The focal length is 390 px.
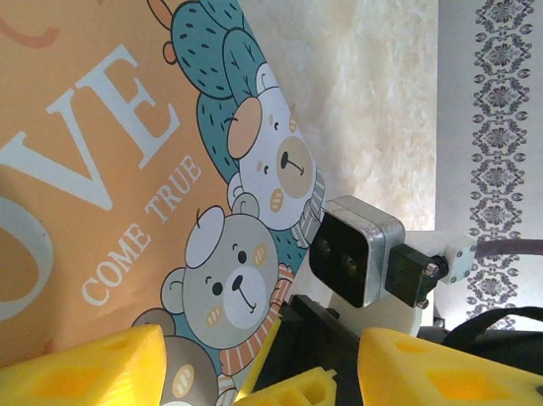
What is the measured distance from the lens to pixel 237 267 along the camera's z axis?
126mm

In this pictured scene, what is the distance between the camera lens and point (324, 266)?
0.182 meters

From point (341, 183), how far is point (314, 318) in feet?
0.550

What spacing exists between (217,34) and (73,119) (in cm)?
5.2

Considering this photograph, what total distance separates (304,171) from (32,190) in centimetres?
10.0

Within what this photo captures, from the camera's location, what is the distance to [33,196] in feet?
0.244

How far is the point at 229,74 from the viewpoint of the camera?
11.7 centimetres

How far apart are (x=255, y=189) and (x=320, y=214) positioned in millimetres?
46

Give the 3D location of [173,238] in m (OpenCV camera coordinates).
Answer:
(-0.026, 0.010, 0.104)

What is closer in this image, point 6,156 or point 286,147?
point 6,156

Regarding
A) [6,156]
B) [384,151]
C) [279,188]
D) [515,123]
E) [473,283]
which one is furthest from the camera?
[473,283]

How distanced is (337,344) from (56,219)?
0.143 metres

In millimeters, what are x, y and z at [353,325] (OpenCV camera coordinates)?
(41, 61, 195)

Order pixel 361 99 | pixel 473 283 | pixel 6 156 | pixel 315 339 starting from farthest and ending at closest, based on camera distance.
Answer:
pixel 473 283
pixel 361 99
pixel 315 339
pixel 6 156

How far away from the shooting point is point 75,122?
80 millimetres

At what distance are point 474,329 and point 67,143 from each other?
0.758ft

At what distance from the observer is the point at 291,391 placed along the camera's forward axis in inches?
5.98

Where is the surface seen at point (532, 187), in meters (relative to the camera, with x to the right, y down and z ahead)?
(0.384, -0.023, 0.580)

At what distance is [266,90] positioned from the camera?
0.431 ft

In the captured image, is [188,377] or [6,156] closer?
[6,156]

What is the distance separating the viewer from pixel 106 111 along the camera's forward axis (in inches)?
3.37

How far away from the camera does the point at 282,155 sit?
142mm

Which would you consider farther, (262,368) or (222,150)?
(262,368)
